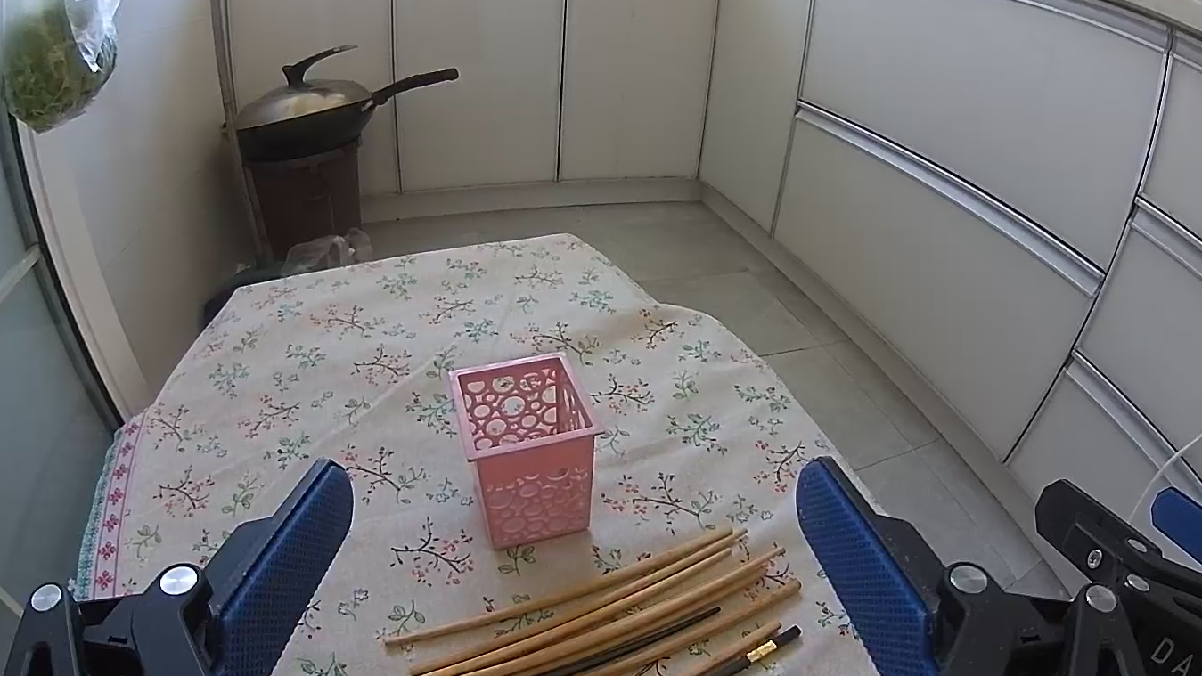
To fit around the pink perforated plastic holder, the fingers should spread 2.8 in.
Measured from the camera, the farther of the lidded black wok and the pink perforated plastic holder is the lidded black wok.
The lidded black wok @ (315,110) and the pink perforated plastic holder @ (529,449) are 33.1 in apart.
